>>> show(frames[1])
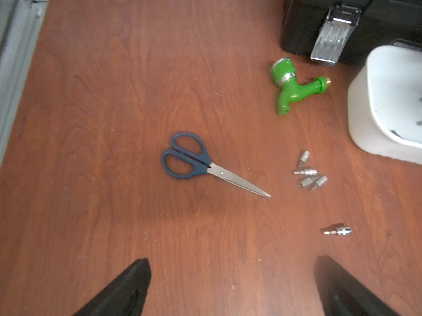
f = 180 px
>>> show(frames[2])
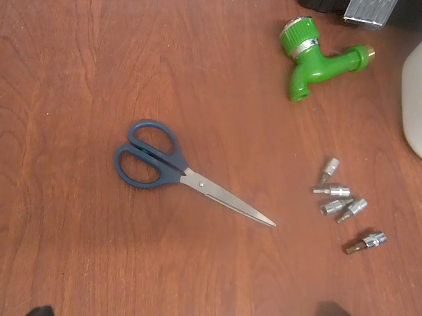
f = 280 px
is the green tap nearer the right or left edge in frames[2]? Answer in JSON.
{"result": "right"}

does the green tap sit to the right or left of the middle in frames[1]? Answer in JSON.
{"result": "right"}

